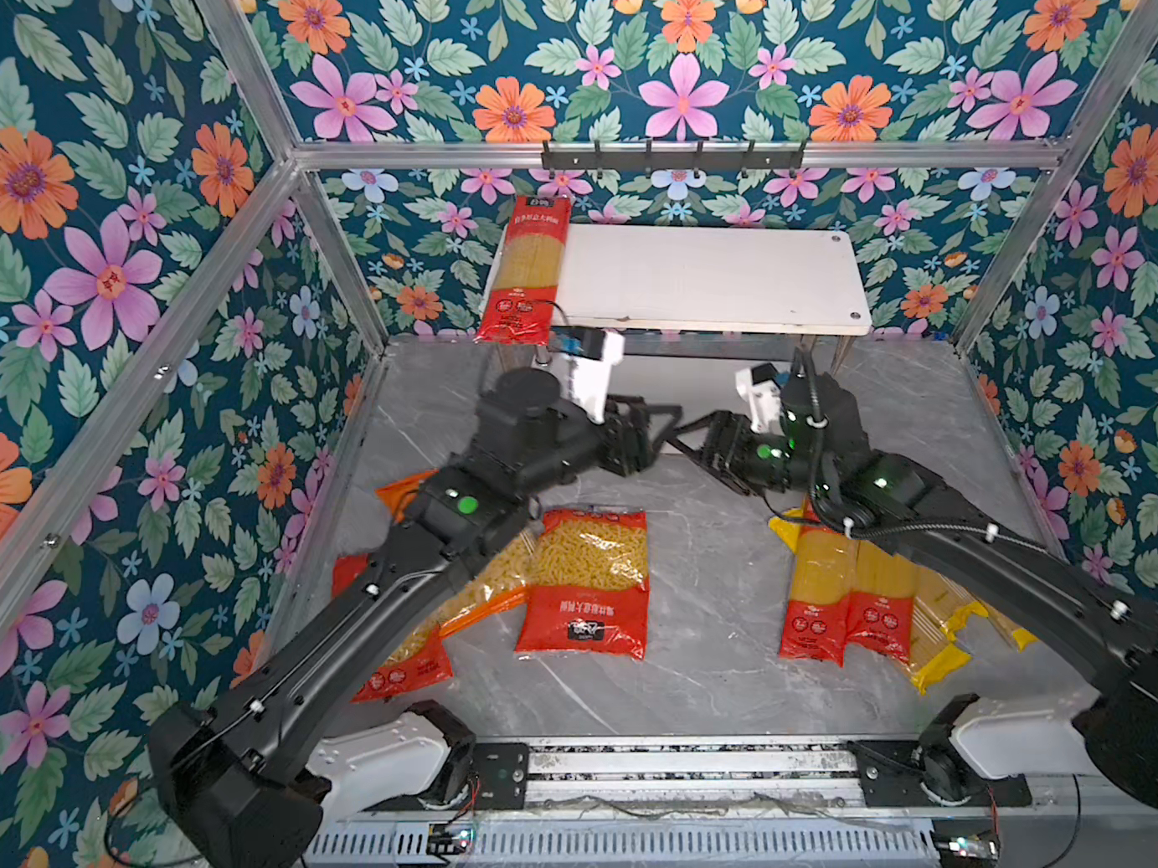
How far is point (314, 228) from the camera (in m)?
1.035
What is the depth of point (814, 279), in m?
0.818
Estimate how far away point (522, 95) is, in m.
0.890
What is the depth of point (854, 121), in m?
0.925
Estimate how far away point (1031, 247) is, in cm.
106.0
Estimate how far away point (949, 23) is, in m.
0.816
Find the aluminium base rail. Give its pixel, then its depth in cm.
(620, 773), 77.0 cm
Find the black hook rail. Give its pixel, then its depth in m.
(598, 161), 0.938 m
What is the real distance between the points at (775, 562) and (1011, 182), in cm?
72.3
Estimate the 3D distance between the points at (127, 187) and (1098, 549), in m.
1.365
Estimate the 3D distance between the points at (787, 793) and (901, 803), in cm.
13.3
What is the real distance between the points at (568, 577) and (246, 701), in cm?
50.2
